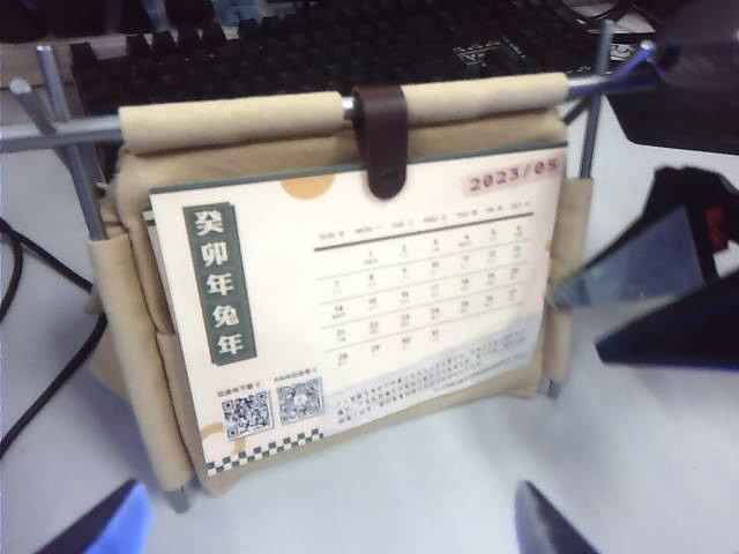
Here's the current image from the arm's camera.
### The spot at pixel (x=196, y=468): more than 10cm from the lens or not?
a. Yes b. No
a. Yes

### Roughly how much farther back than the spot at pixel (x=622, y=316) is the spot at pixel (x=597, y=166)?
a. 10.0cm b. 4.4cm c. 2.9cm d. 6.6cm
a. 10.0cm

### How far apart are the spot at pixel (x=622, y=316) and the page seen at (x=370, y=299) in real space, point to point?
a. 19.6cm b. 12.3cm
a. 19.6cm

### Can you tell how far the spot at pixel (x=709, y=112) is from the camera?
a. 24.0cm b. 49.2cm
b. 49.2cm

### What is the distance between the camera and the page seen at (x=370, y=299)?
a. 79.0cm b. 154.8cm c. 20.6cm d. 40.3cm
c. 20.6cm

### What's the straight distance from the spot at pixel (x=709, y=112) over to the spot at pixel (x=597, y=166)?
a. 30.5cm b. 16.2cm
b. 16.2cm

### Please give distance of the spot at pixel (x=196, y=239) from the spot at pixel (x=196, y=468).
a. 5.1cm b. 10.5cm
b. 10.5cm

